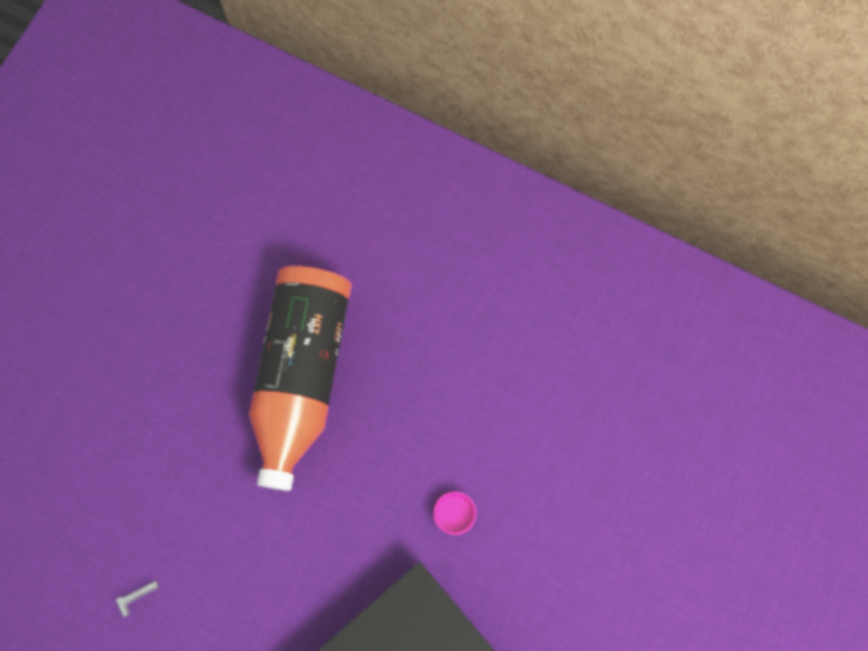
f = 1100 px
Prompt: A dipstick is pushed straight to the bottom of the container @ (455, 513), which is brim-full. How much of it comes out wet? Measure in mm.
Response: 14 mm

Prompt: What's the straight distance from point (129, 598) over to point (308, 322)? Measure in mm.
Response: 295 mm

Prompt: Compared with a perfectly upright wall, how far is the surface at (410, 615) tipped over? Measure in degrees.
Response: 90 degrees

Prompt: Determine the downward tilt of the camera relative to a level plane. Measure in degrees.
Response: 76 degrees

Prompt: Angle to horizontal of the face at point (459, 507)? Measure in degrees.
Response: 1 degree

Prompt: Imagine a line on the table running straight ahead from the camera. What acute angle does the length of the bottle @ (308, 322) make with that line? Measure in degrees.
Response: 12 degrees

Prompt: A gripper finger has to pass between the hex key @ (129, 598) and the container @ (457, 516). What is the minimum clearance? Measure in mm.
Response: 256 mm

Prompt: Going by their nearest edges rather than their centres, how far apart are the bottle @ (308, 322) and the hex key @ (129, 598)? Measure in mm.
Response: 128 mm

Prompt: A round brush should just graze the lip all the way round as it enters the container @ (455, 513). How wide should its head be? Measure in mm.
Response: 35 mm

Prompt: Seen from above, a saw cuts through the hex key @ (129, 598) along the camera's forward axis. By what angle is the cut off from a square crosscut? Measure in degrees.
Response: 27 degrees

